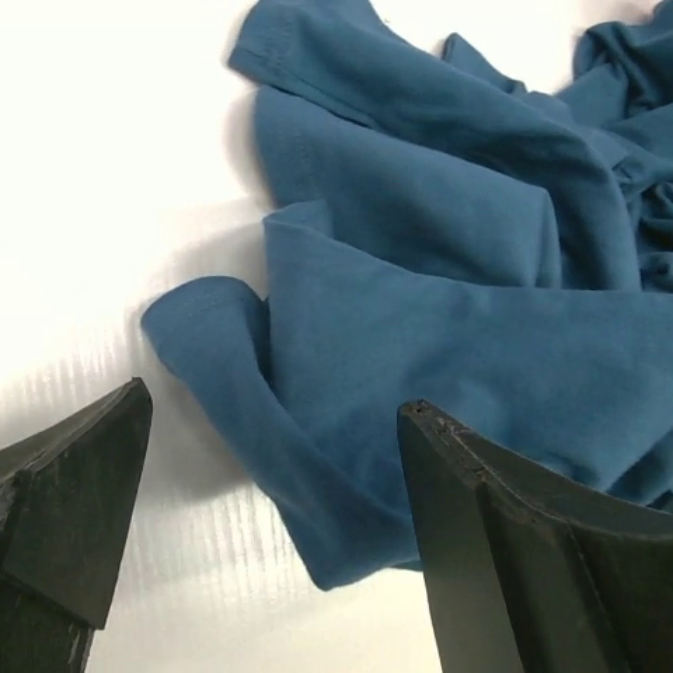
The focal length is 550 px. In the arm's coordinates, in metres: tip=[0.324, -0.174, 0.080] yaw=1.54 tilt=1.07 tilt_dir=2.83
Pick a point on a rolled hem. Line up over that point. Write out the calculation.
Rolled hem: at (275, 400)
Spot straight below the gripper: (247, 412)
Gap right in the image ≈ 0.008 m
Gap up in the image ≈ 0.003 m
Image right, in the arm's axes = (cos(yaw), sin(yaw)) = (cos(1.54), sin(1.54)) = (0.031, 1.000)
Image up, in the arm's axes = (-sin(yaw), cos(yaw)) = (-1.000, 0.031)
Move = gap right · image right + gap up · image up = 0.008 · (0.031, 1.000) + 0.003 · (-1.000, 0.031) = (-0.003, 0.008) m
New position = tip + move = (0.324, -0.174) + (-0.003, 0.008) = (0.321, -0.166) m
Distance to move = √((-0.003)² + 0.008²) = 0.009 m
Already lined up (within 0.02 m)? 0.009 < 0.02, so yes
